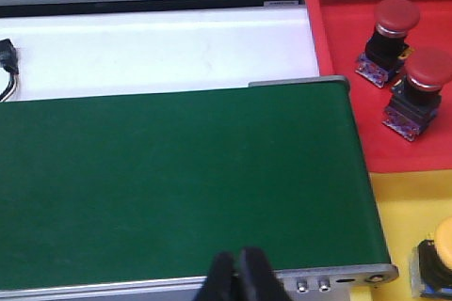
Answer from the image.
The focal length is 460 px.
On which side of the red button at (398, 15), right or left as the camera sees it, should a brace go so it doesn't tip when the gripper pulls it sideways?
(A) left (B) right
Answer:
A
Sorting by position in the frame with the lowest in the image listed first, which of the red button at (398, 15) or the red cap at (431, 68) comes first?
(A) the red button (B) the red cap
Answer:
B
